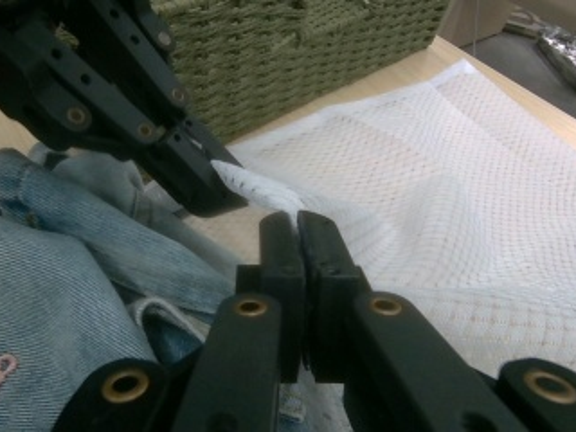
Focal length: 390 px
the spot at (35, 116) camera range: 0.113 m.
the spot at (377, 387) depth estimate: 0.064 m.
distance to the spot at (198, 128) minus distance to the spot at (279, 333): 0.083 m.
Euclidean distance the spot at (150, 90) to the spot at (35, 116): 0.041 m.
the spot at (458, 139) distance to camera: 0.365 m.
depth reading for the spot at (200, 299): 0.145 m.
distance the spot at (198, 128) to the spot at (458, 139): 0.290 m.
